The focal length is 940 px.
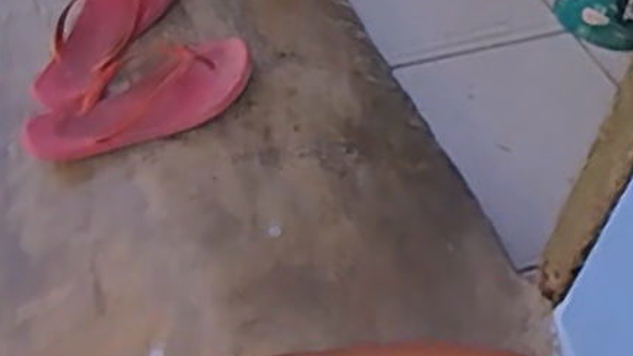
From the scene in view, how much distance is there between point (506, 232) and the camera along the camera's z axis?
1045 millimetres

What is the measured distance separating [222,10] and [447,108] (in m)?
0.297

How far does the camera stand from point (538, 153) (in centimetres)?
111.8

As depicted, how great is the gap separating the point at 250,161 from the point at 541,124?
1.301 feet

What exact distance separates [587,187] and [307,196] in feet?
0.873

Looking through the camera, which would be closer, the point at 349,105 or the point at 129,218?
the point at 129,218

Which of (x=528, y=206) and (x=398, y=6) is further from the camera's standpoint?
(x=398, y=6)

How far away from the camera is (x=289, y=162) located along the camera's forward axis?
946 millimetres

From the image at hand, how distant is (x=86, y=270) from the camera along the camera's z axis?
88.8 cm

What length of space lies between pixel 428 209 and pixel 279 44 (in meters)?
0.267

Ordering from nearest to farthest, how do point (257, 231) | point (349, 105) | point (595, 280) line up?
point (595, 280) → point (257, 231) → point (349, 105)

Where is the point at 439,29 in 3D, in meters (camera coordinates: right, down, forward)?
(0.163, -0.197, 1.266)

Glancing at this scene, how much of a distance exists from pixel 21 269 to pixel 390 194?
1.215ft

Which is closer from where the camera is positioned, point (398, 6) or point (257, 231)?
point (257, 231)

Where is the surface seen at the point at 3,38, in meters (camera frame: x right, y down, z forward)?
(-0.377, -0.168, 1.100)

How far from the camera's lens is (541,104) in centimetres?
118.0

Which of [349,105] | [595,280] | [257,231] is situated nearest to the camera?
[595,280]

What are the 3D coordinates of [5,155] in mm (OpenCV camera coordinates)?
(-345, -25, 1016)

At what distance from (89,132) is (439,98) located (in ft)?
1.438

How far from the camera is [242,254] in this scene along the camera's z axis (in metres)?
0.873

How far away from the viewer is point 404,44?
1235 millimetres

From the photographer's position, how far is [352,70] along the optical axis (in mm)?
1037

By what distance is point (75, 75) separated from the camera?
1018mm
